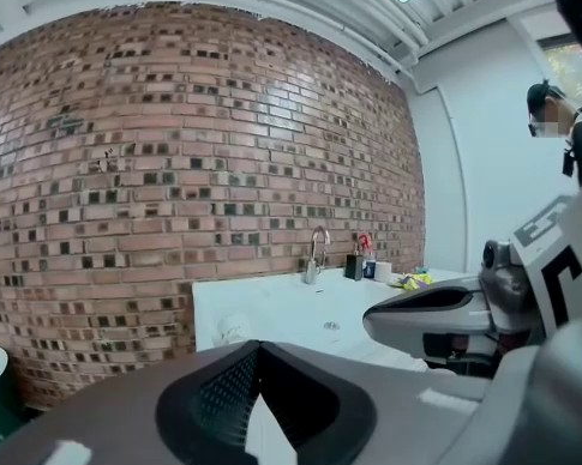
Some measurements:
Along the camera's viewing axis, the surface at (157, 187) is 555 millimetres out.
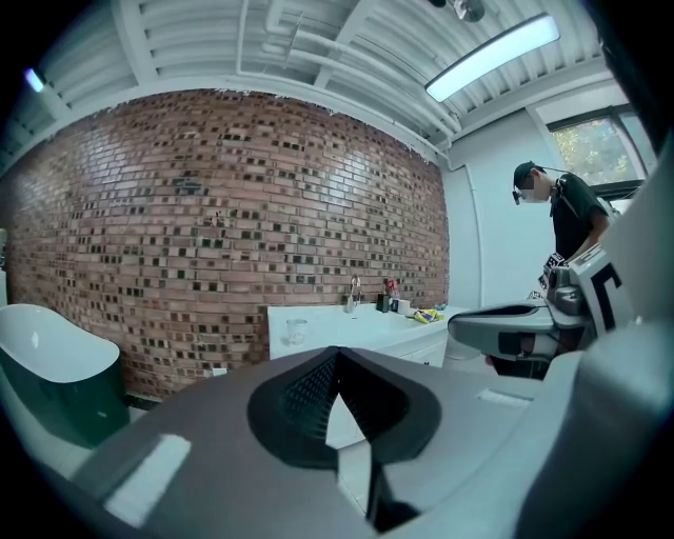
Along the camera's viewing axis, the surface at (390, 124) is 1377 millimetres out.
